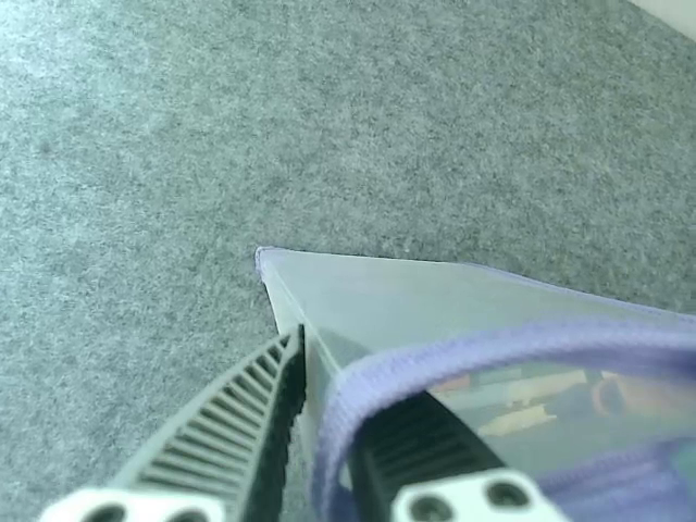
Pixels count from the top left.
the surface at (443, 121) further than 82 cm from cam No
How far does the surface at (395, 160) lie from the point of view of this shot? 12.5 in
